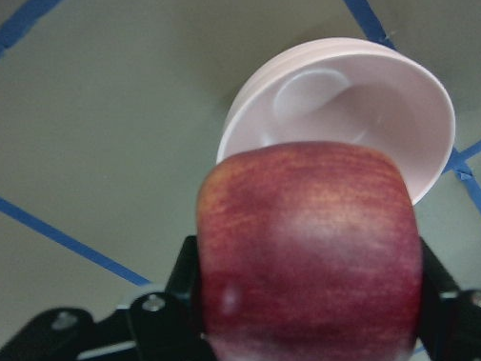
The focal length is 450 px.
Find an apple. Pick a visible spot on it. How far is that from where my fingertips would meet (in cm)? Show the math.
Where the fingertips would meet: at (302, 256), depth: about 15.9 cm
Apple: at (308, 238), depth: about 11.1 cm
Ahead = object depth - fingertip depth = 11.1 - 15.9 = -4.8 cm
Right of the fingertips: about -0.2 cm
Down from the fingertips: about -1.6 cm
Distance = sqrt(ahead^2 + right^2 + down^2) = sqrt((-4.8)^2 + (-0.2)^2 + (-1.6)^2) = 5.1 cm
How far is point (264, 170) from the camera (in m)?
0.12
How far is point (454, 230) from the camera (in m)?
0.36
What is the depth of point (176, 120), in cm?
25.7
